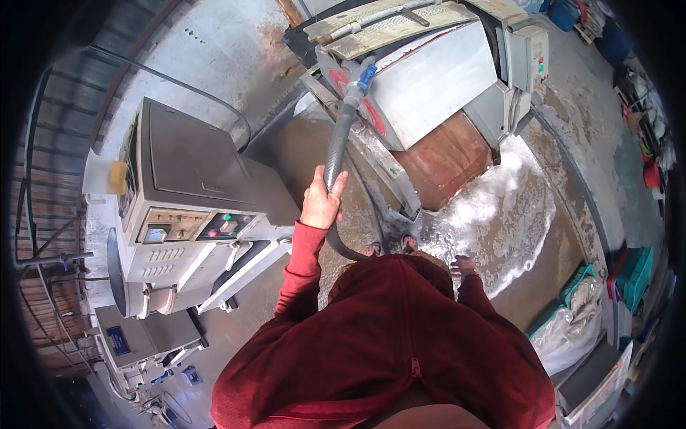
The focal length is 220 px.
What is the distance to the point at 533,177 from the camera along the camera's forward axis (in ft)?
3.52

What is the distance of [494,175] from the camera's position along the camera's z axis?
1.16 meters

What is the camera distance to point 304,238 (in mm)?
333

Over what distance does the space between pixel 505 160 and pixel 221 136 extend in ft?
5.55

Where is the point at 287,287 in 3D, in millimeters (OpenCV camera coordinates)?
(-101, 116, 347)

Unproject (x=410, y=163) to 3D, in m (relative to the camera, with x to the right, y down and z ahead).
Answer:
(0.316, -0.278, 1.047)

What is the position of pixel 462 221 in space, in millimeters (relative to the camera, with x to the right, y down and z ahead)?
(701, 19, 1216)

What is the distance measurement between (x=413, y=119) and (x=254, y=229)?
29.05 inches

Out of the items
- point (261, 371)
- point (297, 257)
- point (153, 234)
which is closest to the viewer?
point (261, 371)

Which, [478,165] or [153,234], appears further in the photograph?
[478,165]

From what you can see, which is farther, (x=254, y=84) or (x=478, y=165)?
(x=254, y=84)

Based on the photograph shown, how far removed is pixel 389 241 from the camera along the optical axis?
134.5cm

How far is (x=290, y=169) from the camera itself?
1.46 meters

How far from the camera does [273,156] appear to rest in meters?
1.59

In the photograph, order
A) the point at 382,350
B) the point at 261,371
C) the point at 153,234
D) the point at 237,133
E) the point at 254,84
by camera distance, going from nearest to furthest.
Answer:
the point at 261,371 → the point at 382,350 → the point at 153,234 → the point at 254,84 → the point at 237,133

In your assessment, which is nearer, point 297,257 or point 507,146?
point 297,257

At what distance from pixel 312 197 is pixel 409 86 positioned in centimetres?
41.6

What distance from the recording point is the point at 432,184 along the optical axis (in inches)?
40.88

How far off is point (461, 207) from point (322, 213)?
117.1cm

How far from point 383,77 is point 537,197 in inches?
53.77

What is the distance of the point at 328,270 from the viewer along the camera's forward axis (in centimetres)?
148.1

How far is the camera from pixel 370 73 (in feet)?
1.18

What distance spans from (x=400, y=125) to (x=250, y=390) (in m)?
0.64
